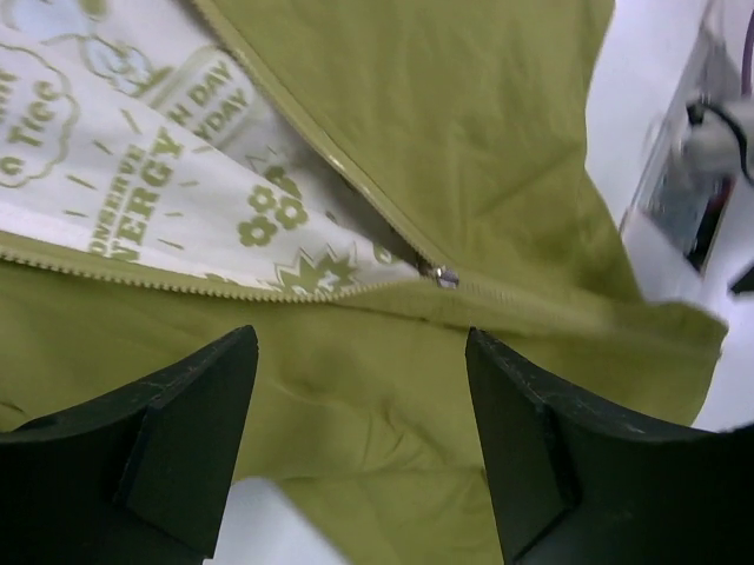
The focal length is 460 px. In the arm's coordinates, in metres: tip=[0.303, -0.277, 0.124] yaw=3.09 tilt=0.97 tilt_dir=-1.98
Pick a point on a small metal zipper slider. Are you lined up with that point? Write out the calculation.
Small metal zipper slider: pixel (445, 278)
Where the gripper would land if it went straight down: (282, 321)
Gap right in the image ≈ 0.096 m
Gap up in the image ≈ 0.022 m
Image right, in the arm's axes = (cos(yaw), sin(yaw)) = (cos(3.09), sin(3.09)) = (-0.999, 0.052)
Image up, in the arm's axes = (-sin(yaw), cos(yaw)) = (-0.052, -0.999)
Move = gap right * image right + gap up * image up = 0.096 * (-0.999, 0.052) + 0.022 * (-0.052, -0.999) = (-0.097, -0.017) m
New position = tip + move = (0.303, -0.277) + (-0.097, -0.017) = (0.206, -0.294) m
Length of the move = sqrt((-0.097)^2 + (-0.017)^2) = 0.098 m
Lined up (within 0.02 m)? 0.098 >= 0.02, so no
